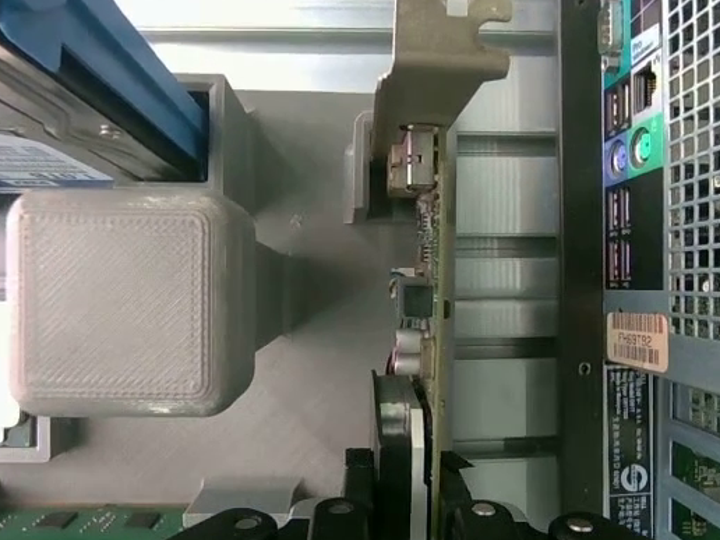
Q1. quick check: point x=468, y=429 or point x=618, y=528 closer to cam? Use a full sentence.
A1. Between point x=468, y=429 and point x=618, y=528, the one more in the foreground is point x=618, y=528.

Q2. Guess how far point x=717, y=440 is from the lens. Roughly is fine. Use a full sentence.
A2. The photo places point x=717, y=440 at a depth of 16 centimeters.

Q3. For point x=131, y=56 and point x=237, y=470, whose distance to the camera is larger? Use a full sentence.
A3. Between point x=131, y=56 and point x=237, y=470, the more distant from the lens is point x=237, y=470.

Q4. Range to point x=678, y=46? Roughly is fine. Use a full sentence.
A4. The camera sees point x=678, y=46 at a depth of 16 centimeters.

